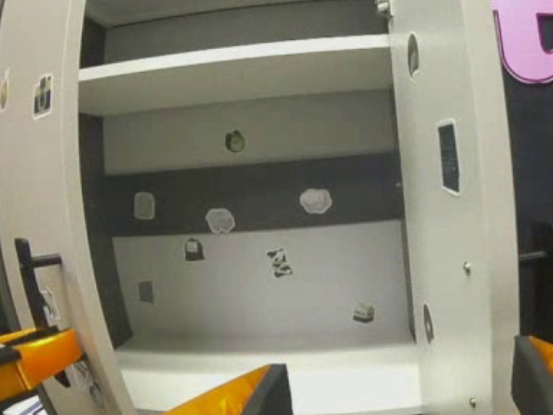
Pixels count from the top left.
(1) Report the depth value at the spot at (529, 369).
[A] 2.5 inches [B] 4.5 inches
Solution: [B]
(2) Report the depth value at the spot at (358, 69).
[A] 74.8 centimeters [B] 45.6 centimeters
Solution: [B]
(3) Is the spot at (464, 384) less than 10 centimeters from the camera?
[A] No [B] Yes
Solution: [A]
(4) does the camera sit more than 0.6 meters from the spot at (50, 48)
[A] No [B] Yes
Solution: [A]
